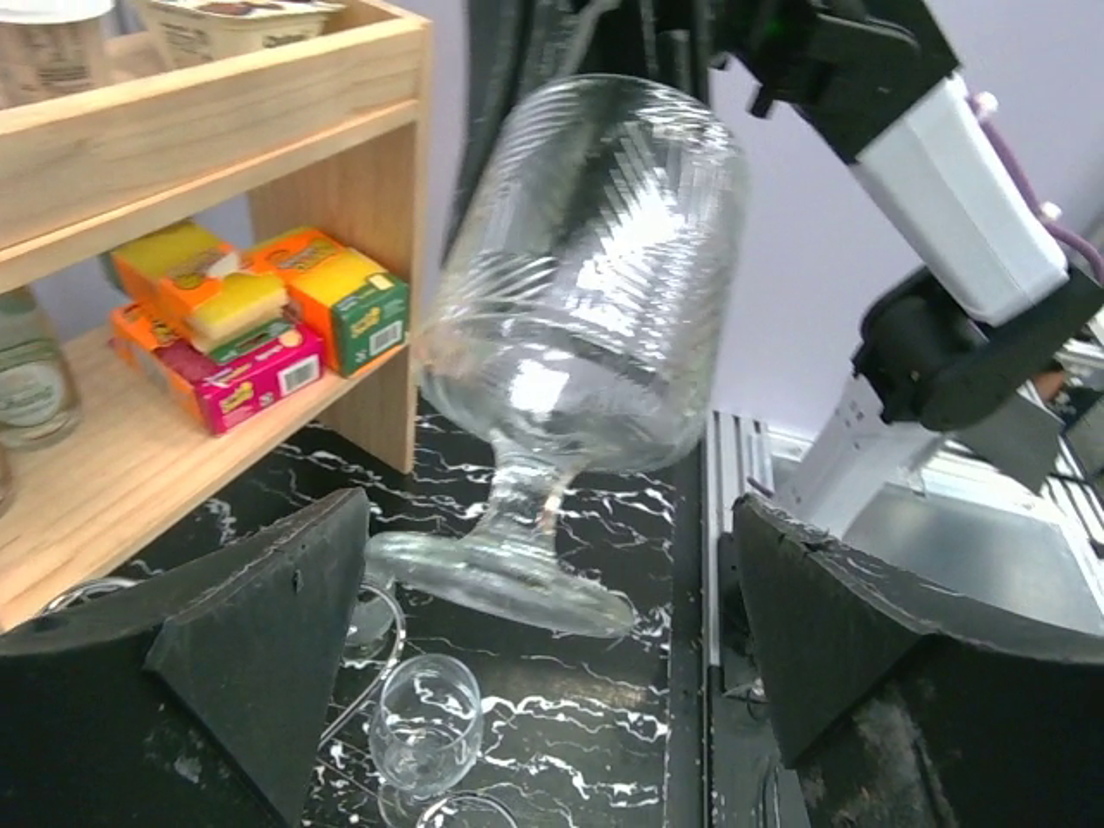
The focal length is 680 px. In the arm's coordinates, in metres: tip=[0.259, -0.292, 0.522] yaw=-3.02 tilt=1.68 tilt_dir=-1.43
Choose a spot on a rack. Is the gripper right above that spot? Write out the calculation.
Rack: at (313, 128)
Where the gripper would land: (545, 507)
Error right in the image: about -0.143 m
Error up in the image: about 0.331 m
Image right, in the arm's axes = (cos(yaw), sin(yaw)) = (cos(-3.02), sin(-3.02)) = (-0.993, -0.121)
Image up, in the arm's axes = (-sin(yaw), cos(yaw)) = (0.121, -0.993)
Move = error right * image right + error up * image up = -0.143 * (-0.993, -0.121) + 0.331 * (0.121, -0.993) = (0.182, -0.311) m
New position = tip + move = (0.259, -0.292) + (0.182, -0.311) = (0.441, -0.603) m
Distance to move = sqrt(0.182^2 + (-0.311)^2) = 0.360 m
Lined up (within 0.02 m)? 0.360 >= 0.02, so no
